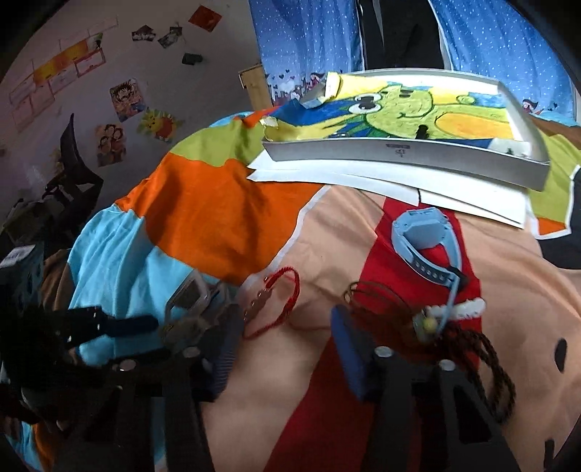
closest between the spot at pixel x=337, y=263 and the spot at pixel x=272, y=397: spot at pixel x=272, y=397
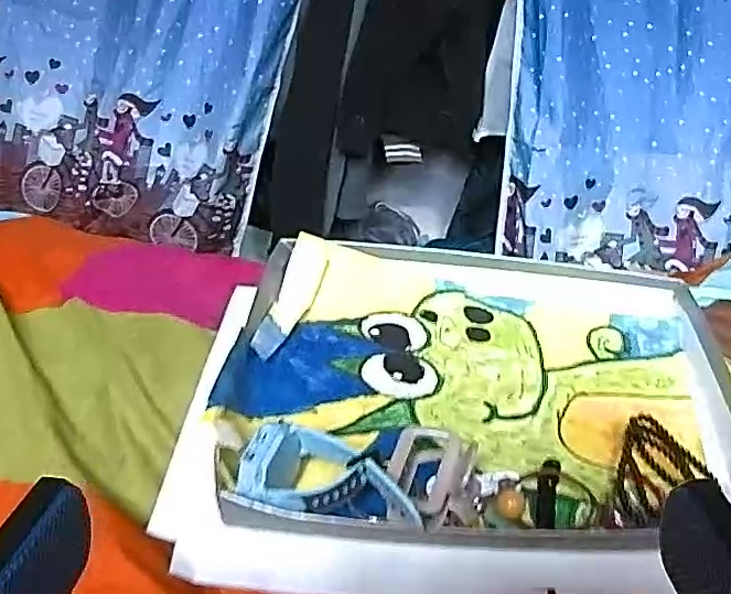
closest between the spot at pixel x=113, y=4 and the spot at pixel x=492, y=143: spot at pixel x=113, y=4
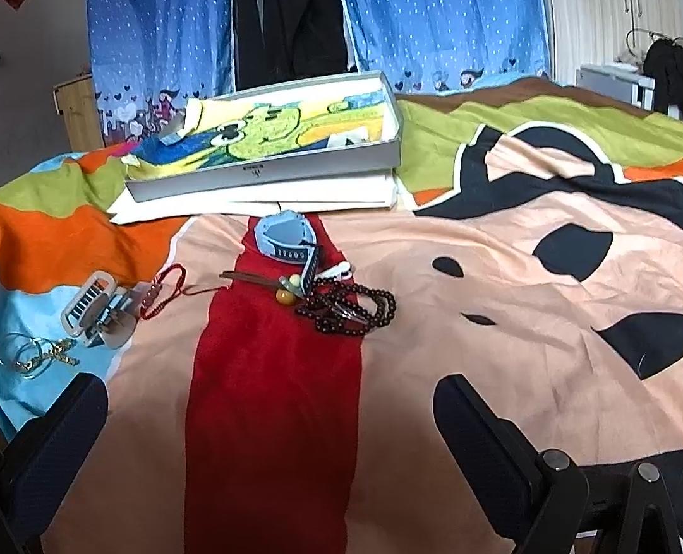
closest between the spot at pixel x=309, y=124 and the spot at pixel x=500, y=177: spot at pixel x=500, y=177
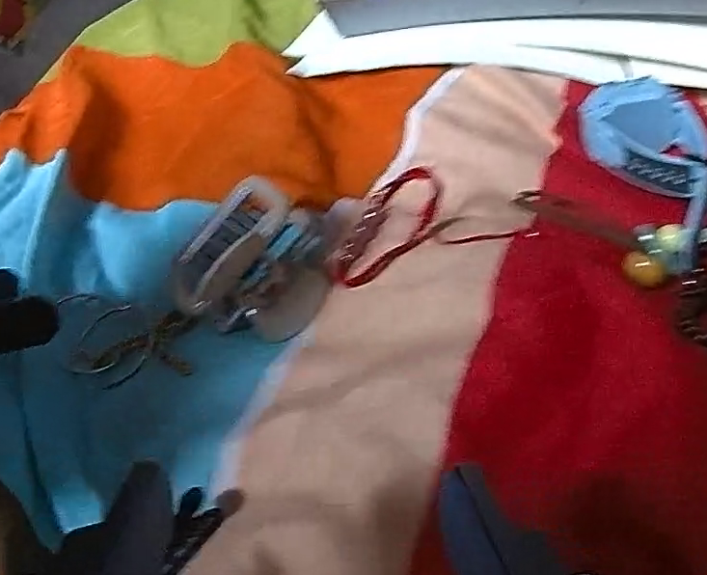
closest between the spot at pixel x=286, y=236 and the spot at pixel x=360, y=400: spot at pixel x=360, y=400
